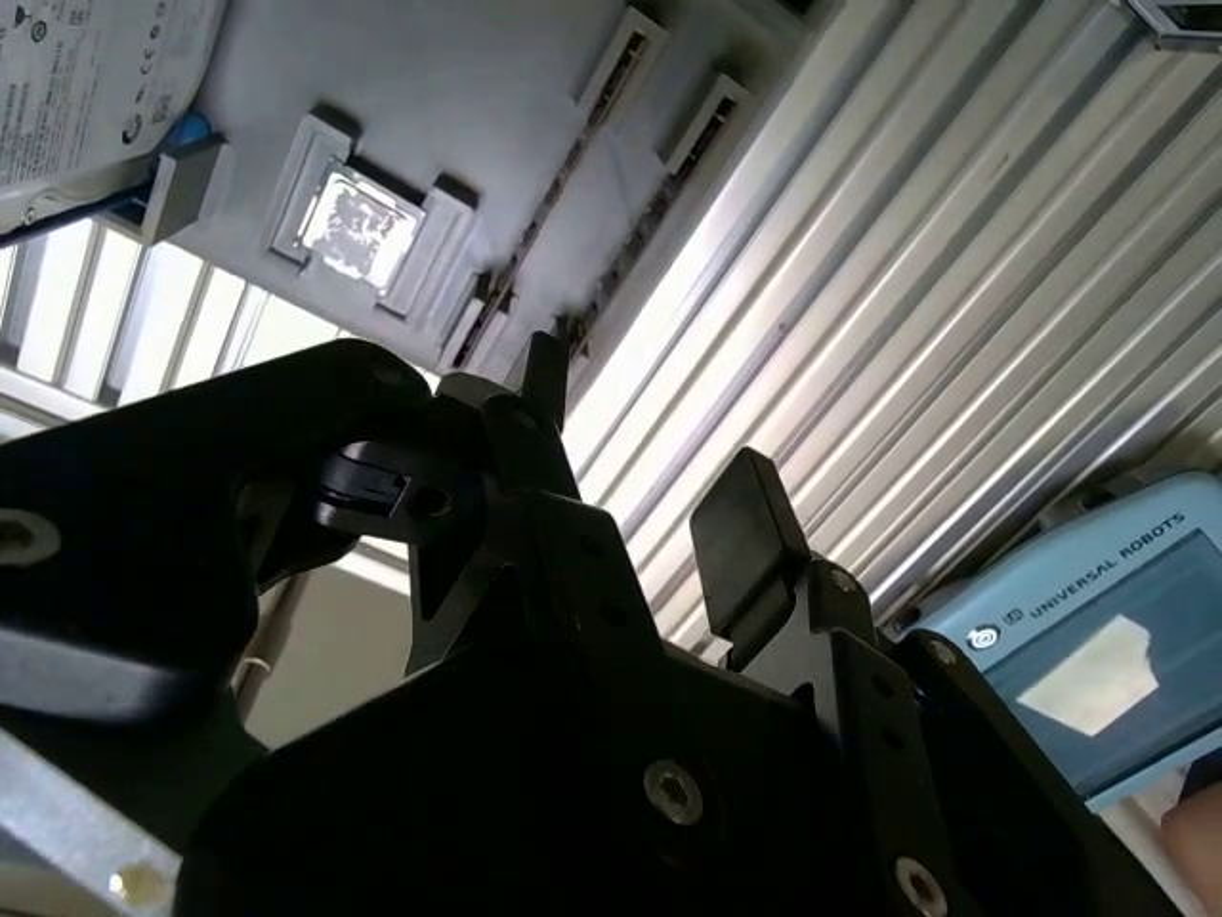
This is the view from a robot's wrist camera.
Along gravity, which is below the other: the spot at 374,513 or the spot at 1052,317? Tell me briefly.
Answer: It's the spot at 1052,317.
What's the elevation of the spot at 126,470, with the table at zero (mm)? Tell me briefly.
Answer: Its height is 230 millimeters.
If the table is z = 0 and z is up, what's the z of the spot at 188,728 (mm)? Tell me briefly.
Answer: It's 250 millimeters up.
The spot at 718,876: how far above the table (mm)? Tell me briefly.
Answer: Its height is 264 millimeters.
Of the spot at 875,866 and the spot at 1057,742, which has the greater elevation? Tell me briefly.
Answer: It's the spot at 875,866.
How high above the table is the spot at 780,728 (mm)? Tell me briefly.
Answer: Its height is 242 millimeters.
